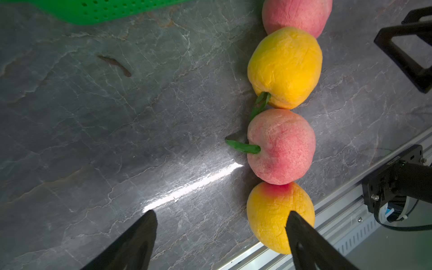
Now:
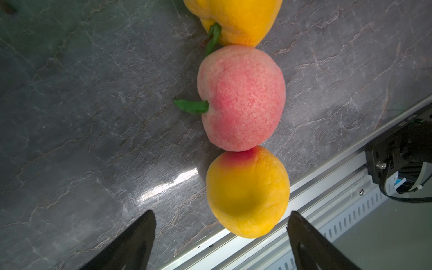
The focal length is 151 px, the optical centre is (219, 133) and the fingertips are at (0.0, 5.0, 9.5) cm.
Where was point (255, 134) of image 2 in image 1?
[297, 175]
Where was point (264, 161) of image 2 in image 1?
[298, 193]
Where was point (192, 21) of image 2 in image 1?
[244, 83]
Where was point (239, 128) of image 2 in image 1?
[289, 171]
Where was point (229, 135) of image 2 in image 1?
[280, 175]
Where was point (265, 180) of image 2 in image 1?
[300, 208]
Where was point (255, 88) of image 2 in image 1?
[301, 146]
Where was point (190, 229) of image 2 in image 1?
[225, 245]
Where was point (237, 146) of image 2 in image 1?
[282, 182]
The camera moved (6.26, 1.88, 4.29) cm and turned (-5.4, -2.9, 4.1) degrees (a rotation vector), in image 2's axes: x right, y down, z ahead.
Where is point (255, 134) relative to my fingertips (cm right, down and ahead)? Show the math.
Match in image 1: (297, 175)
Lens distortion: small
With the camera's turn undone = (297, 175) rotated by (5.4, 2.9, -4.1) degrees = (308, 155)
Disparity in x = 308 - 255 = 53 px
Pixels from centre = 308 - 219 = 89 px
Depth = (focal length · move right - pixels from centre · move ahead) / disparity = (151 · 6.26 - 89 · 4.29) / 53 = (945.26 - 381.81) / 53 = 563.45 / 53 = 10.6 cm
Right of the camera = (x - centre x) · depth / focal length = (255 - 219) · 10.6 / 151 = 2.5 cm
Down from the camera = (y - centre y) · depth / focal length = (134 - 133) · 10.6 / 151 = 0.1 cm
From the fingertips = (right, down, depth) - fingertips = (2.5, 0.1, 10.6) - (0.0, 5.0, 9.5) = (2.5, -4.9, 1.1) cm
Would closing now pinch that exact spot? no
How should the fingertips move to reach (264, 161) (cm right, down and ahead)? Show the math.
Match in image 1: (298, 193)
Lens distortion: small
With the camera's turn undone = (298, 193) rotated by (5.4, 2.9, -4.1) degrees = (309, 173)
Disparity in x = 309 - 264 = 45 px
Pixels from centre = 309 - 219 = 90 px
Depth = (focal length · move right - pixels from centre · move ahead) / disparity = (151 · 6.26 - 90 · 4.29) / 45 = (945.26 - 386.1) / 45 = 559.16 / 45 = 12.4 cm
Right of the camera = (x - centre x) · depth / focal length = (264 - 219) · 12.4 / 151 = 3.7 cm
Down from the camera = (y - centre y) · depth / focal length = (161 - 133) · 12.4 / 151 = 2.3 cm
From the fingertips = (right, down, depth) - fingertips = (3.7, 2.3, 12.4) - (0.0, 5.0, 9.5) = (3.7, -2.7, 2.9) cm
Would closing now pinch that exact spot? no
